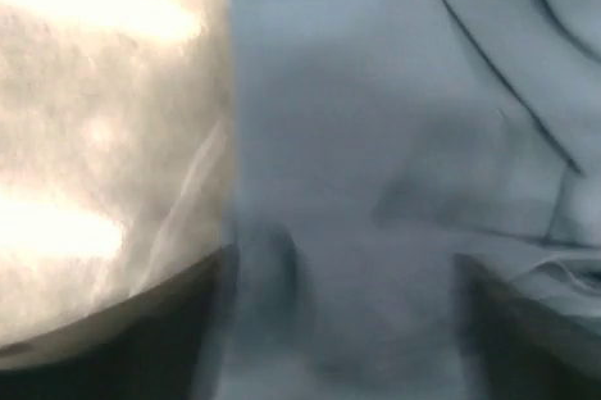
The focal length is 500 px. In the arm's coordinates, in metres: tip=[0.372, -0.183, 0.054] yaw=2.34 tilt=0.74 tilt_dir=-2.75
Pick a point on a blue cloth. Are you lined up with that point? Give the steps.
Blue cloth: pixel (378, 123)
Where the gripper would land, going straight down: (324, 242)
Error right in the picture ≈ 0.019 m
Error up in the picture ≈ 0.040 m
Picture right, in the arm's axes = (cos(yaw), sin(yaw)) = (cos(2.34), sin(2.34)) = (-0.696, 0.718)
Picture up, in the arm's axes = (-sin(yaw), cos(yaw)) = (-0.718, -0.696)
Move = error right * picture right + error up * picture up = 0.019 * (-0.696, 0.718) + 0.040 * (-0.718, -0.696) = (-0.042, -0.014) m
Target = tip + move = (0.372, -0.183) + (-0.042, -0.014) = (0.330, -0.197) m
Length of the move = sqrt((-0.042)^2 + (-0.014)^2) = 0.044 m
Lined up (within 0.02 m)? 0.044 >= 0.02, so no
